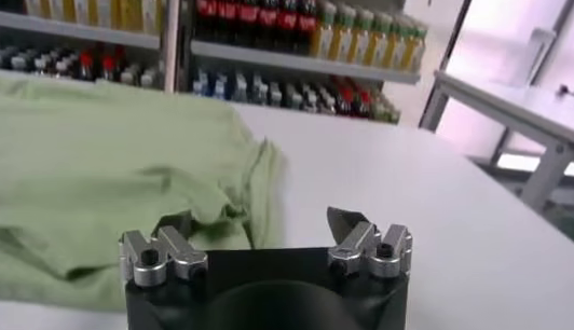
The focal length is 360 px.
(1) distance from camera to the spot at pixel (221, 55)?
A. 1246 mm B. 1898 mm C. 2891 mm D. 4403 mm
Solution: A. 1246 mm
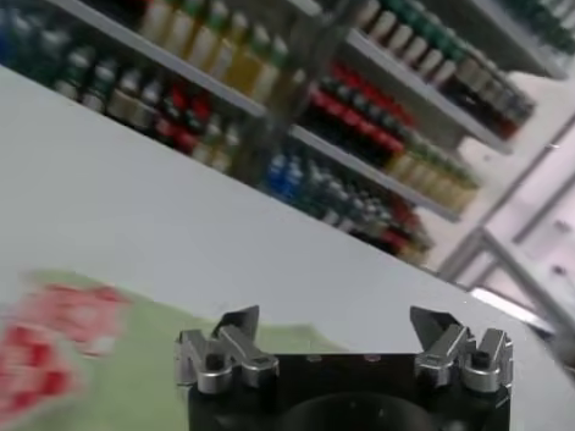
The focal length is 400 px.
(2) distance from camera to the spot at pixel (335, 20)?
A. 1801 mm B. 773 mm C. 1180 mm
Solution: C. 1180 mm
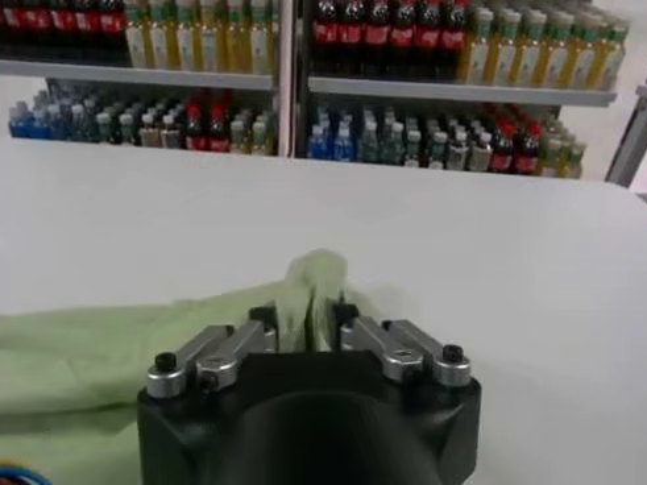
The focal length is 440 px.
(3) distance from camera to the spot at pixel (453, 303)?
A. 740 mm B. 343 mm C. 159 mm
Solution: B. 343 mm
